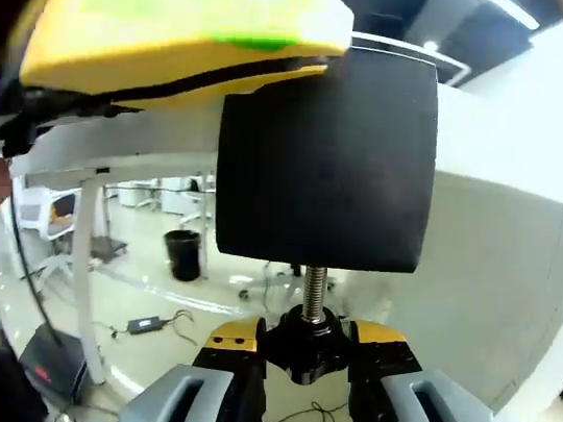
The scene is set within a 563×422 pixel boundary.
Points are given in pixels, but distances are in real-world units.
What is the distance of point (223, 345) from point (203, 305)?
45.89 inches

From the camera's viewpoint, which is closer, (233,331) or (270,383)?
(233,331)

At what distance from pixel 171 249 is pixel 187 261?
0.126 metres

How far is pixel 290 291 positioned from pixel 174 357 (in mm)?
756

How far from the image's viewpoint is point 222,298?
1.160 metres

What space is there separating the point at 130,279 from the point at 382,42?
380.1 cm

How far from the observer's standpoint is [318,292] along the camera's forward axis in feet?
0.271

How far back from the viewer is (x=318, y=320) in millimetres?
84

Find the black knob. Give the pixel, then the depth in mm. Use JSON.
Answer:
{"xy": [307, 347], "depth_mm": 78}

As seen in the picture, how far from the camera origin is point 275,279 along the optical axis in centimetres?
136.1

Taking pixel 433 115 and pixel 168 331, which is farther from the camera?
pixel 168 331

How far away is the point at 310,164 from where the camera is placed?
2.01 inches

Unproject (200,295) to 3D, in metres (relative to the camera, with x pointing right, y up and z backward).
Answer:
(-0.485, -0.486, -1.167)

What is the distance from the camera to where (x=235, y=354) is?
0.233 feet

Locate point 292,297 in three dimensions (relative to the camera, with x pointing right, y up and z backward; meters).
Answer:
(0.052, -0.484, -1.170)

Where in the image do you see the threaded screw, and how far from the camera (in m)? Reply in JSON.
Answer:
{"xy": [313, 288], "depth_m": 0.082}

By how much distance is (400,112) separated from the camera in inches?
1.83

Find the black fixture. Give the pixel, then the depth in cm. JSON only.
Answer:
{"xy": [325, 160], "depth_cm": 5.0}

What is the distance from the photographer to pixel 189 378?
5.1cm
